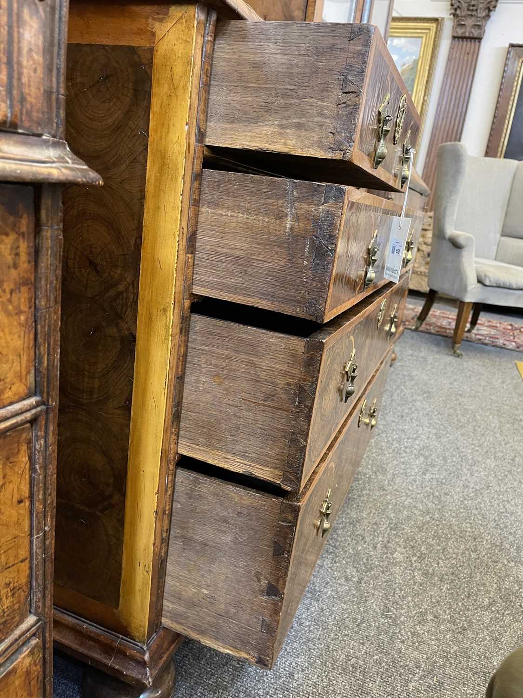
Measured point to point, the white paper tag @ [396, 248] and point [144, 163] are 17.0 inches apart.
The camera is separated from the white paper tag @ [396, 248] by 40.3 inches.
From where the picture was taken, point [12, 587] is about 23.3 inches away.
